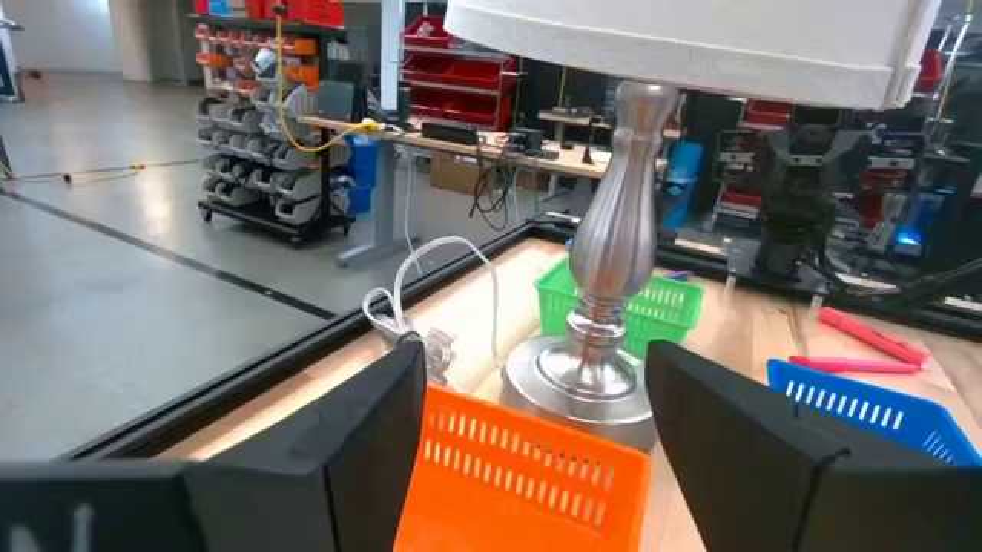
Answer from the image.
How far would the fingers have to move in a straight line to touch the orange tray at 522,462 in cm? Digits only. Answer: 20.6
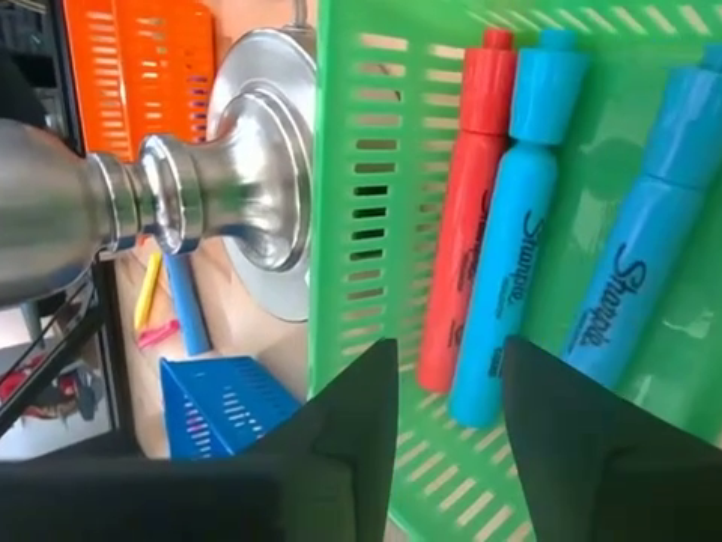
How far would the fingers have to move in a straight line to touch the green tray at 358,196 in cm? Digits only. Answer: 6.5
